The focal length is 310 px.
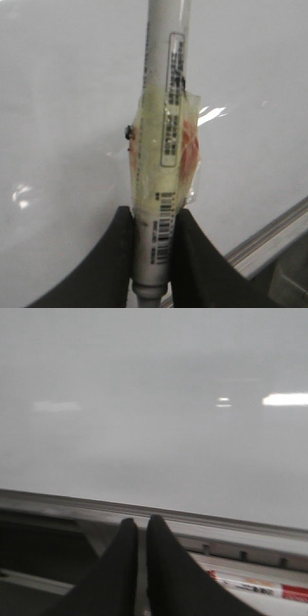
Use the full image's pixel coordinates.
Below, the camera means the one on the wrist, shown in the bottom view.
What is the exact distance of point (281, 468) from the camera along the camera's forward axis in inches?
8.91

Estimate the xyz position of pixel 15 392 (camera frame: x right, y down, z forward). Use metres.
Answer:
(-0.120, -0.060, 0.268)

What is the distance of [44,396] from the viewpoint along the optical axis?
26.1 centimetres

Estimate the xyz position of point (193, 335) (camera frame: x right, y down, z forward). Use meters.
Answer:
(0.027, -0.087, 0.217)

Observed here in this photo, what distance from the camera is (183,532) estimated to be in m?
0.254

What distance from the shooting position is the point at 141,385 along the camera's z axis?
0.774ft

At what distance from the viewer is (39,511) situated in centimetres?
29.0

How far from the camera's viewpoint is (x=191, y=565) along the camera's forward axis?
8.1 centimetres

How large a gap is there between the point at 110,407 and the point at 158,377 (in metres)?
0.046

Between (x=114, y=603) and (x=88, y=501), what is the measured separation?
21.7 cm

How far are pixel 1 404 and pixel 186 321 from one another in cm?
17.4

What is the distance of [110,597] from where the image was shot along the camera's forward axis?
0.221 ft

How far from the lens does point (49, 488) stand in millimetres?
283

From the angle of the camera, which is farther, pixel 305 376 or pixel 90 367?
pixel 90 367

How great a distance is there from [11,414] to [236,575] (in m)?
0.298

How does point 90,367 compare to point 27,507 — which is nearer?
point 90,367

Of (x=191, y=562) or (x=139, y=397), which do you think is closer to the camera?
(x=191, y=562)
